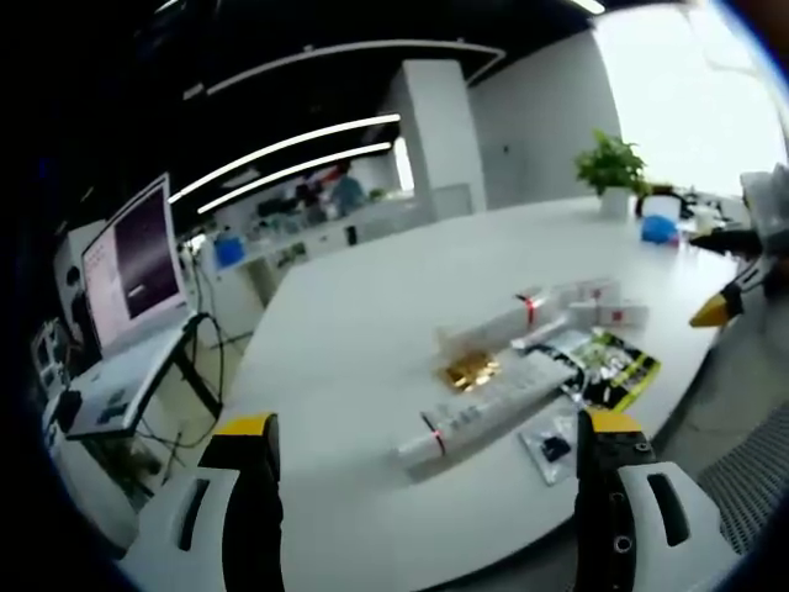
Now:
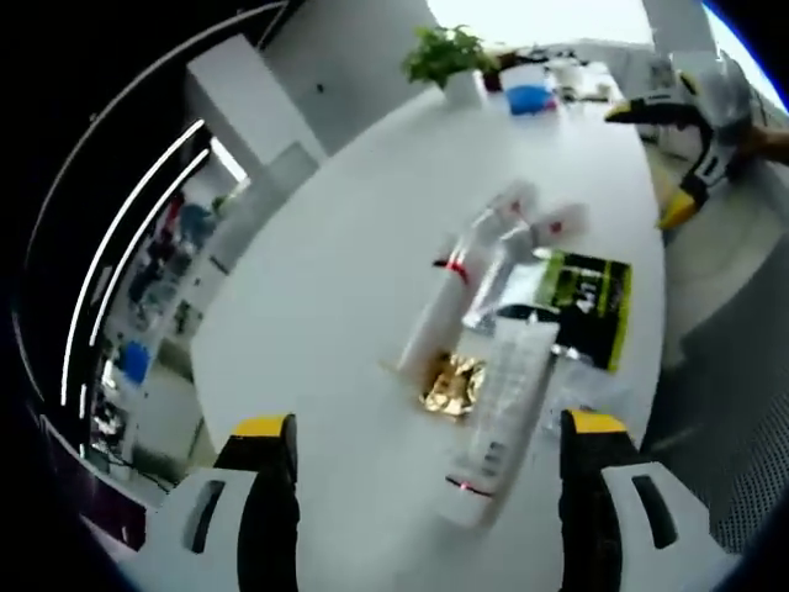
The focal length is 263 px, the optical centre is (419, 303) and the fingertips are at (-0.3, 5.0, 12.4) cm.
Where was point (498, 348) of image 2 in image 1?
[523, 365]
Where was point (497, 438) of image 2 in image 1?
[479, 406]
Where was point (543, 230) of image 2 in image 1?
[605, 313]
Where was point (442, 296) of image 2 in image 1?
[507, 316]
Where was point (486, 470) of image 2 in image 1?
[454, 422]
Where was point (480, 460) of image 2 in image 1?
[455, 413]
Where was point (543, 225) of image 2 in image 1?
[607, 309]
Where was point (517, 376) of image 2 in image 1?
[525, 384]
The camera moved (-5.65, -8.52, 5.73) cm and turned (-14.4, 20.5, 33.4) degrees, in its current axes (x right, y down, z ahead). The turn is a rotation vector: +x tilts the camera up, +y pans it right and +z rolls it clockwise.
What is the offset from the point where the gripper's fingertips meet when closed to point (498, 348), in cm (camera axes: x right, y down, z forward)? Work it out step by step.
Match in image 1: (523, 365)
Lens distortion: small
Without the rotation = (523, 365) rotated by (14.4, -20.5, -33.4) degrees = (425, 263)
Disparity in y = 263 - 348 = -85 px
Pixels from centre = 263 - 303 = -40 px
Depth = (focal length * move down - pixels from centre * move ahead) / disparity = (263 * (-8.52) - (-40) * 5.73) / (-85) = (-2240.76 - (-229.2)) / (-85) = -2011.56 / (-85) = 23.7 cm
Right of the camera ~ 7.4 cm
Down from the camera ~ 4.2 cm
Offset = (right, down, depth) - fingertips = (7.4, 4.2, 23.7) - (-0.3, 5.0, 12.4) = (7.7, -0.8, 11.3) cm
Is that point where the fingertips would close? no
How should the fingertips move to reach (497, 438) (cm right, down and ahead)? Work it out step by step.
Match in image 1: (479, 406)
Lens distortion: too large to triangulate
Depth by eye ~ 17.1 cm
Right of the camera ~ 5.8 cm
Down from the camera ~ 10.0 cm
Offset = (right, down, depth) - fingertips = (5.8, 10.0, 17.1) - (-0.3, 5.0, 12.4) = (6.1, 5.0, 4.7) cm
Is that point where the fingertips would close? no
